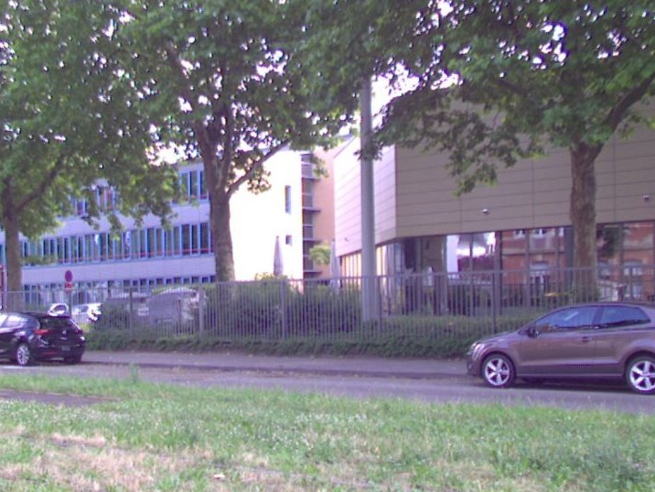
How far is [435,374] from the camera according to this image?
18.8 m

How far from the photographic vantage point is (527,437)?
30.1 ft

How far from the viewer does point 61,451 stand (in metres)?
8.72

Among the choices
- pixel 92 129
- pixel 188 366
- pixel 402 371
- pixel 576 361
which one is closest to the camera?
pixel 576 361

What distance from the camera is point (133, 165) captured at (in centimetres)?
2999

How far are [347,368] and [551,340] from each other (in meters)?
6.42

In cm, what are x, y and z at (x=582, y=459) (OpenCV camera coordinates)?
(199, 164, 727)

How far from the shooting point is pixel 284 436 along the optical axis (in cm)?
906

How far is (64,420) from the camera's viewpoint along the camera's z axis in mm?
10965

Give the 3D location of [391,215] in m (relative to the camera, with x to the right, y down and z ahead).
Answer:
(2.14, -0.99, 31.84)

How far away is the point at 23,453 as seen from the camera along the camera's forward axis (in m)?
8.77

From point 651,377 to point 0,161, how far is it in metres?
22.6

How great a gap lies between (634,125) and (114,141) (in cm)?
1547

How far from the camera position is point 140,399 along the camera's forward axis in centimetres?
1381

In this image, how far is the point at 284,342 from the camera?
24361 mm

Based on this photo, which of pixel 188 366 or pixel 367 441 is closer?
pixel 367 441

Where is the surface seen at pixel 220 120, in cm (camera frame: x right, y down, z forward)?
(-336, -374, 2829)

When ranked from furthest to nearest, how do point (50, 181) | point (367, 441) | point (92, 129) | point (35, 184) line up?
point (35, 184) → point (50, 181) → point (92, 129) → point (367, 441)

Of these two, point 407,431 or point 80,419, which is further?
point 80,419

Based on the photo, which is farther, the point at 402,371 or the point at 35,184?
the point at 35,184

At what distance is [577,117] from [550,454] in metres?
9.85

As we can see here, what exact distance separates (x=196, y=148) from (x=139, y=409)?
21027mm

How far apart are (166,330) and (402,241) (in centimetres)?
855
